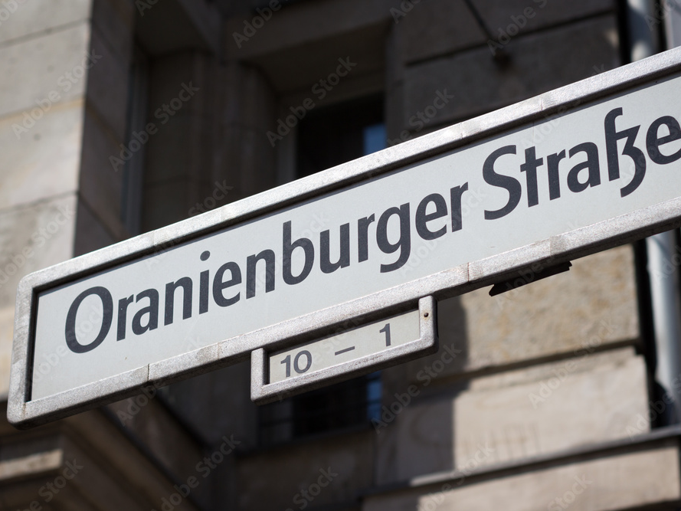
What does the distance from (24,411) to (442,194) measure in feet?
3.60

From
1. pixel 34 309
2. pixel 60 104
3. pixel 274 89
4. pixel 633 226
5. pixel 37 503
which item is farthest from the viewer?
pixel 274 89

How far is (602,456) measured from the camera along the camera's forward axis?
4766 millimetres

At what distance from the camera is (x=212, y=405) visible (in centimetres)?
608

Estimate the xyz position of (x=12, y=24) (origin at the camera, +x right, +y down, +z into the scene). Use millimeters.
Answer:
(-1753, -1233, 5884)

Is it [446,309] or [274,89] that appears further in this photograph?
[274,89]

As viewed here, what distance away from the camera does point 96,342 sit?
2635 millimetres

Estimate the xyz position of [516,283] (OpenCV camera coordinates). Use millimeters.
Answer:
(364, 57, 2257)

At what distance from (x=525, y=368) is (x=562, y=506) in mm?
750

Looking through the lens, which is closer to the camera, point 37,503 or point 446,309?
point 37,503

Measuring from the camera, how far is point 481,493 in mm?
4925

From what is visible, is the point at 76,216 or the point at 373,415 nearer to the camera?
the point at 76,216

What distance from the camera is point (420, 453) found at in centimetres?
525

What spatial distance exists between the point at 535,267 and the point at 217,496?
3.90 metres

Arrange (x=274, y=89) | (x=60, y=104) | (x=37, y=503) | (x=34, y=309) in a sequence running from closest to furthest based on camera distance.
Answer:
(x=34, y=309) → (x=37, y=503) → (x=60, y=104) → (x=274, y=89)

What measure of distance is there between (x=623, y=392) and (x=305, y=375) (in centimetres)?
303

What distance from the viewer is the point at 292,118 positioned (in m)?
7.26

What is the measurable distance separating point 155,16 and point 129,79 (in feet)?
1.44

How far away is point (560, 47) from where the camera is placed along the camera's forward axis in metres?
6.00

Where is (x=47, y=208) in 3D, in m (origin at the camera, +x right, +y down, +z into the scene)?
(-1.36, -0.22, 5.12)

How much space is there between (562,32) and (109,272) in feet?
13.1

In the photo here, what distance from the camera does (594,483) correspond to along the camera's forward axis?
4.73m

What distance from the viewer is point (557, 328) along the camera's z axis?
5264mm
